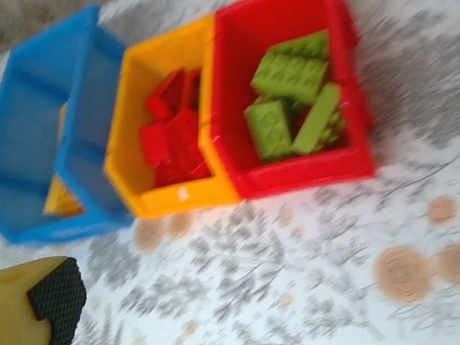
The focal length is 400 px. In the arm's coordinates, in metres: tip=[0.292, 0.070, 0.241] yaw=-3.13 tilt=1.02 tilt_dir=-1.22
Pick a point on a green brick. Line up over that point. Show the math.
Green brick: pixel (268, 119)
Going straight down, the gripper lands at: (431, 312)
Offset right in the picture ~ -0.101 m
Offset up in the picture ~ 0.157 m
Picture right, in the arm's axes = (cos(yaw), sin(yaw)) = (cos(-3.13), sin(-3.13)) = (-1.000, -0.012)
Picture up, in the arm's axes = (-sin(yaw), cos(yaw)) = (0.012, -1.000)
Move = offset right * picture right + offset up * picture up = -0.101 * (-1.000, -0.012) + 0.157 * (0.012, -1.000) = (0.103, -0.156) m
Target = tip + move = (0.292, 0.070) + (0.103, -0.156) = (0.395, -0.086) m
Length of the move = sqrt(0.103**2 + (-0.156)**2) = 0.187 m
Lined up to begin with (within 0.02 m)? 0.187 >= 0.02, so no
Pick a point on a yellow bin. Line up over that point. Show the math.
Yellow bin: pixel (184, 47)
Going straight down, the gripper lands at: (431, 312)
Offset right in the picture ~ -0.187 m
Offset up in the picture ~ 0.258 m
Picture right, in the arm's axes = (cos(yaw), sin(yaw)) = (cos(-3.13), sin(-3.13)) = (-1.000, -0.012)
Picture up, in the arm's axes = (-sin(yaw), cos(yaw)) = (0.012, -1.000)
Move = offset right * picture right + offset up * picture up = -0.187 * (-1.000, -0.012) + 0.258 * (0.012, -1.000) = (0.190, -0.256) m
Target = tip + move = (0.292, 0.070) + (0.190, -0.256) = (0.482, -0.186) m
Length of the move = sqrt(0.190**2 + (-0.256)**2) = 0.319 m
Lined up to begin with (within 0.02 m)? 0.319 >= 0.02, so no
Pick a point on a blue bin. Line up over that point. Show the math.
Blue bin: pixel (79, 79)
Going straight down, the gripper lands at: (431, 312)
Offset right in the picture ~ -0.275 m
Offset up in the picture ~ 0.216 m
Picture right, in the arm's axes = (cos(yaw), sin(yaw)) = (cos(-3.13), sin(-3.13)) = (-1.000, -0.012)
Picture up, in the arm's axes = (-sin(yaw), cos(yaw)) = (0.012, -1.000)
Move = offset right * picture right + offset up * picture up = -0.275 * (-1.000, -0.012) + 0.216 * (0.012, -1.000) = (0.278, -0.213) m
Target = tip + move = (0.292, 0.070) + (0.278, -0.213) = (0.570, -0.143) m
Length of the move = sqrt(0.278**2 + (-0.213)**2) = 0.350 m
Lined up to begin with (within 0.02 m)? 0.350 >= 0.02, so no
